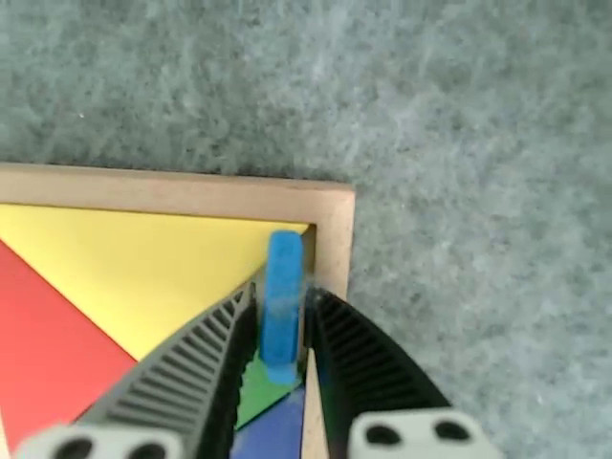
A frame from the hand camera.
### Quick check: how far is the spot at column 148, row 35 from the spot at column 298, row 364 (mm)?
109

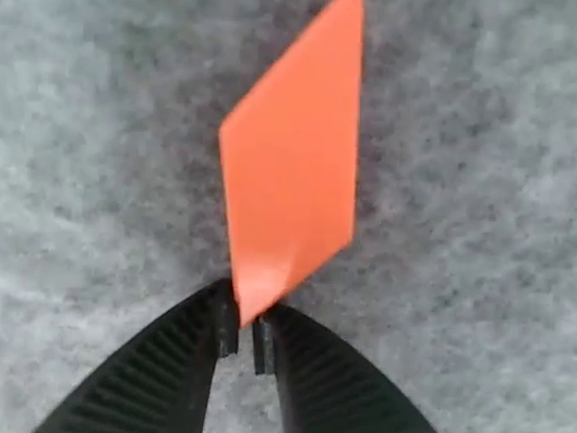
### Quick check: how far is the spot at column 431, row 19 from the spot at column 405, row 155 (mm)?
25

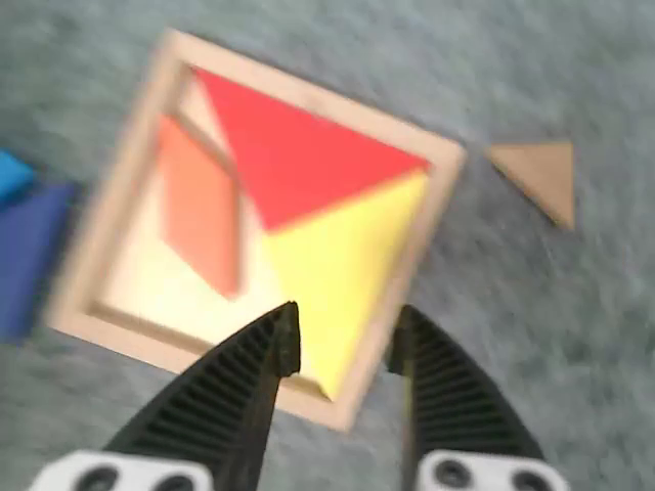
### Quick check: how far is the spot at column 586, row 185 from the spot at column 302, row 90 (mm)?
121

